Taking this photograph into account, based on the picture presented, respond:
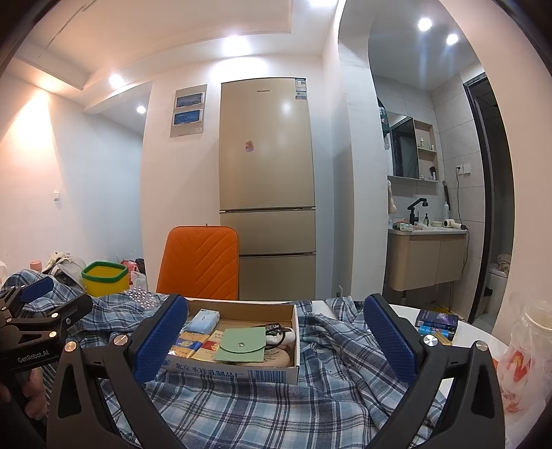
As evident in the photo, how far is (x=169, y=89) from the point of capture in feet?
4.90

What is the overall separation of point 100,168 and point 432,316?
3.56 m

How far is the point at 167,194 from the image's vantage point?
1610 mm

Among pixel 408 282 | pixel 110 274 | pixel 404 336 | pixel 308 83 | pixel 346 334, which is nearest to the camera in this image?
pixel 404 336

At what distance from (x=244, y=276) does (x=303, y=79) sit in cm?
122.3

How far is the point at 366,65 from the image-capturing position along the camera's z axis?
1055 millimetres

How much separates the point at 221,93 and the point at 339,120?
0.82 metres

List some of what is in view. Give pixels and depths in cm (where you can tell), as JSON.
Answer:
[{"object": "green pouch", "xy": [241, 343], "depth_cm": 28.0}, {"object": "plastic bag", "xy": [524, 362]}, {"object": "box", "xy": [241, 373], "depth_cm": 22.6}]

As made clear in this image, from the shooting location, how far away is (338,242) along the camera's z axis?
1.52 metres

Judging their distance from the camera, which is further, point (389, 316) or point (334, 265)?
point (334, 265)

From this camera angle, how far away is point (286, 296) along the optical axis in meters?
1.16

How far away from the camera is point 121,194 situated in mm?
2643

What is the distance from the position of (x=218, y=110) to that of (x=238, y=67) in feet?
1.63

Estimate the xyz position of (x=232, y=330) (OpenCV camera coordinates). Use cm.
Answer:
(-7.2, 16.2, 32.1)

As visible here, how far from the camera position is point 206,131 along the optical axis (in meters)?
1.55

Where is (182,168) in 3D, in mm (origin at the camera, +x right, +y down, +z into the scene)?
(-777, -533, 1585)

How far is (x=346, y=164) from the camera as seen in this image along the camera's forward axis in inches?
50.11

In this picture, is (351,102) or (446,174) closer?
(351,102)
